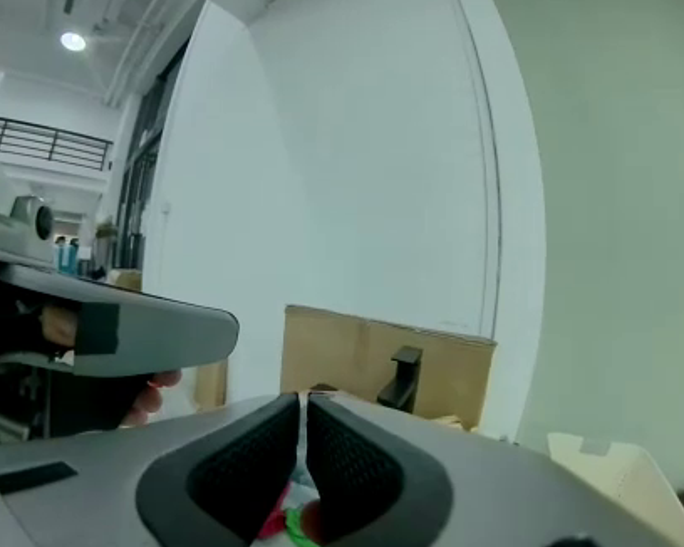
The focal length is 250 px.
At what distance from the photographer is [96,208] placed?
11.604 feet

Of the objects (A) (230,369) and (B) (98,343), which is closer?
(B) (98,343)

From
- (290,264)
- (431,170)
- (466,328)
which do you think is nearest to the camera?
(466,328)

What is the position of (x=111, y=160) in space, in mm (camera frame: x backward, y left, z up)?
(-3516, 4523, 2273)

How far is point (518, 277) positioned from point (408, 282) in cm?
25.6

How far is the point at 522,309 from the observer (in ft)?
1.581

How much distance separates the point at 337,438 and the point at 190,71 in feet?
9.644

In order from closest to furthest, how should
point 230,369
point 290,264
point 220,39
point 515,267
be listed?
1. point 515,267
2. point 290,264
3. point 230,369
4. point 220,39

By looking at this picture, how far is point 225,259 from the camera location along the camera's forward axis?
1076mm

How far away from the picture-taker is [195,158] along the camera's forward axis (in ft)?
4.469

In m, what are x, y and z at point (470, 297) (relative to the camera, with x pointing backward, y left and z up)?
(-0.565, -0.297, -0.057)

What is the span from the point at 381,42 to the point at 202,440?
1.101 m

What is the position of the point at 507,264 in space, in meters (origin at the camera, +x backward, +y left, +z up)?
(-0.503, -0.353, 0.018)

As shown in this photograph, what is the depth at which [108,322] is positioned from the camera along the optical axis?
0.066 m

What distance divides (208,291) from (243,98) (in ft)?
3.456

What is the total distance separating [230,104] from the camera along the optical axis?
119.0 cm

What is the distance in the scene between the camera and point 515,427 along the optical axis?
46.1 cm

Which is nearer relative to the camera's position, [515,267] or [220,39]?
[515,267]

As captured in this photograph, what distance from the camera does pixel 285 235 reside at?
88.1cm

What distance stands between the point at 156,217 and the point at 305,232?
1.599 metres

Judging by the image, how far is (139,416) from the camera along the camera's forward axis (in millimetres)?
105

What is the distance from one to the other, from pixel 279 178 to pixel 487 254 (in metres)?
0.758

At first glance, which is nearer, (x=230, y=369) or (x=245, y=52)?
(x=230, y=369)
